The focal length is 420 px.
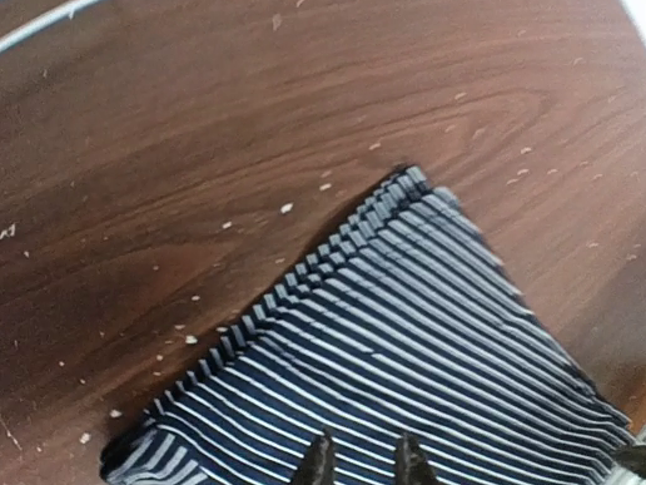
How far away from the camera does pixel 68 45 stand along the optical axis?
0.165 meters

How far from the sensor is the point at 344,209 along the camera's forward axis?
197mm

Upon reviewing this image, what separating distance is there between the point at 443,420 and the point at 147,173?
183 mm

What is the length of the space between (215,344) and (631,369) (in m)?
0.296

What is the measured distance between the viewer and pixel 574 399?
0.741 feet

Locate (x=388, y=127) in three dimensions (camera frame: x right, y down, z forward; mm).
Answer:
(33, -60, 210)

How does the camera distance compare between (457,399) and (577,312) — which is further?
(577,312)

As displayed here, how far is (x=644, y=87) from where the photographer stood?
314mm

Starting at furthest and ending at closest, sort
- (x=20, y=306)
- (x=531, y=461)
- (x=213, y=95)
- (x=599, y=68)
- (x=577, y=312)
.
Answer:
(x=599, y=68)
(x=577, y=312)
(x=531, y=461)
(x=213, y=95)
(x=20, y=306)

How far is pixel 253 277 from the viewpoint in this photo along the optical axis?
0.590ft

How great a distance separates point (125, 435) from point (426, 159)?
19.7cm

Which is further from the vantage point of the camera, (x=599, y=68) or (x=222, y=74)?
(x=599, y=68)

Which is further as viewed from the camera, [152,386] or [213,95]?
[213,95]

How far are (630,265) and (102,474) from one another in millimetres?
360

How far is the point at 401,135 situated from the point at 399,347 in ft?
0.352

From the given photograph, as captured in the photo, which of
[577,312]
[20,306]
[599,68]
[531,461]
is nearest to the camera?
[20,306]

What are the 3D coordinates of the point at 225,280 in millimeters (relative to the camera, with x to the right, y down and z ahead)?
(-41, 16, 176)

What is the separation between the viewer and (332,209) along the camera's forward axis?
0.639ft

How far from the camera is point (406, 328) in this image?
0.637ft

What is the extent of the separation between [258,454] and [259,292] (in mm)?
70

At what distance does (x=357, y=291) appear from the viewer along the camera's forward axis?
7.47 inches

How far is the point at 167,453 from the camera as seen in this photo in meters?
0.147

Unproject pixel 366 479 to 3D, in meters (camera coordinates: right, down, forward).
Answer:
(0.008, 0.046, 0.073)
